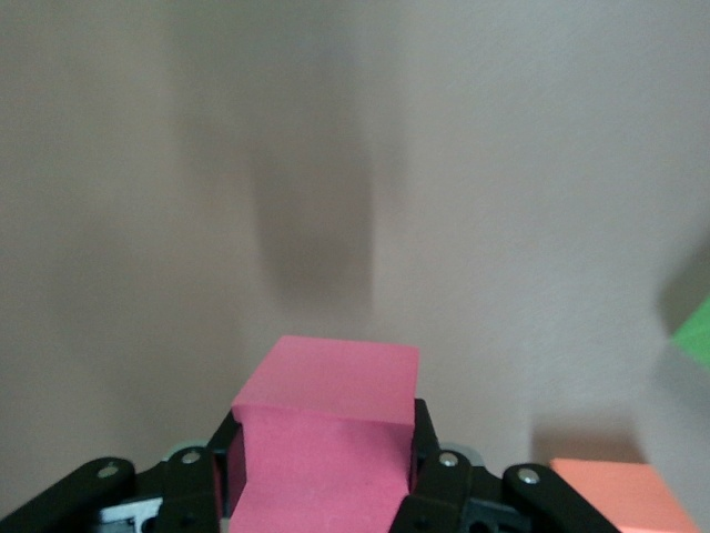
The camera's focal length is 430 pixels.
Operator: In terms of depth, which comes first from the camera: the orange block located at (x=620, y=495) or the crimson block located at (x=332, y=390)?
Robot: The crimson block.
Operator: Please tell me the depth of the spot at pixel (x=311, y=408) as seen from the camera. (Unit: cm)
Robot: Approximately 13.0 cm.
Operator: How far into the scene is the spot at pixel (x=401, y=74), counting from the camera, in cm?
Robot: Approximately 26.1 cm.
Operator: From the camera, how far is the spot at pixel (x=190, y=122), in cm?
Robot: Approximately 29.0 cm.
